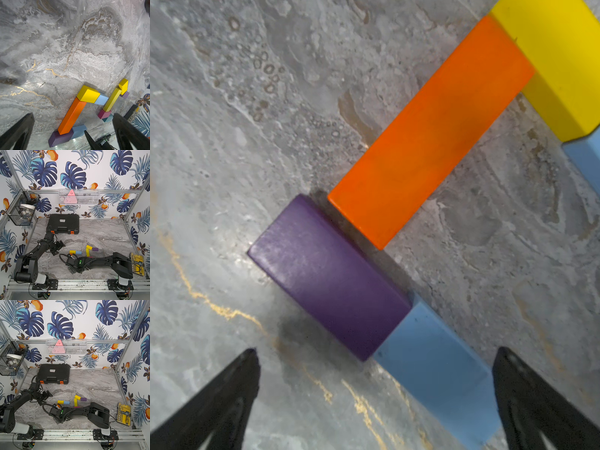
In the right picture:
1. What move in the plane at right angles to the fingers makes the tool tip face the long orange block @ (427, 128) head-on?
right by 1.8 centimetres, then up by 7.4 centimetres
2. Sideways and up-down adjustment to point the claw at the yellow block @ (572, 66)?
right by 7.5 centimetres, then up by 9.4 centimetres
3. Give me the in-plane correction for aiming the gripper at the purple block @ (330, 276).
left by 1.9 centimetres, then up by 2.7 centimetres
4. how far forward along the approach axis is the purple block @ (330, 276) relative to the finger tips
1.4 centimetres
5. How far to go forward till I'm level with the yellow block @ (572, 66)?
5.2 centimetres
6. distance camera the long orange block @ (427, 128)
9.7 centimetres
